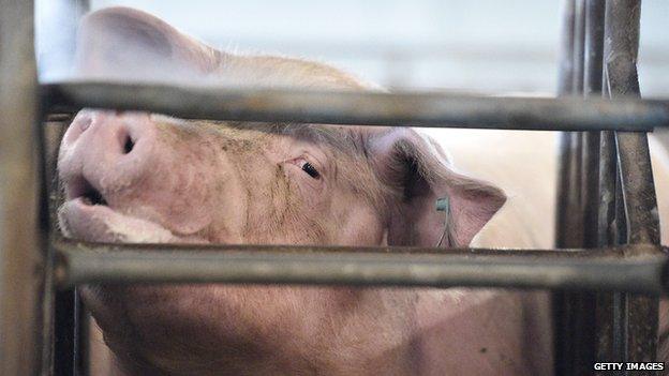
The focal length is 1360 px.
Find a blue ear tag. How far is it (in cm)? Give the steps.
Position in the image: (446, 210)
Edges: (441, 245), (444, 197)
Size in pixels = √((444 - 441)² + (245 - 197)²) = 48 px
Real size ≈ 5.0 cm
Depth = focal length · real size / size in pixels = 1360 · 5.0 / 48 = 141.7 cm
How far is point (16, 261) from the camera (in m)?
0.940
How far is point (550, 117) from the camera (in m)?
1.021
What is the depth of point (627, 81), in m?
1.186
